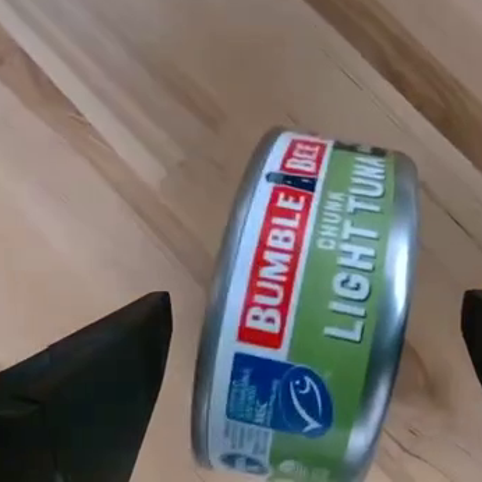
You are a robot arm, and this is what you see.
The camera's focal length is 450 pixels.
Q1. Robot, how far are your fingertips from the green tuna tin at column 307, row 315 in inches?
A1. 1.3in

